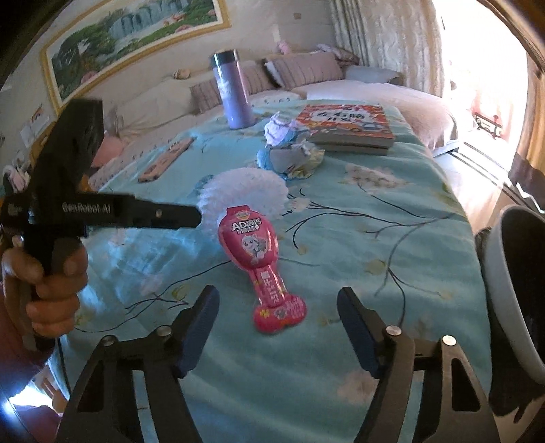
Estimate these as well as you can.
A string stretched from the surface at [269, 114] to the surface at [387, 83] would measure 1578 mm.
The estimated depth of the purple bottle at [235, 92] from the camera is 372 mm.
The camera is separated from the pink snack wrapper at [252, 239] by 156 mm.
In the depth comparison of the surface at [146, 150] and the surface at [137, 375], the closer one is the surface at [137, 375].
The surface at [269, 114] has a depth from the camera of 471 mm.
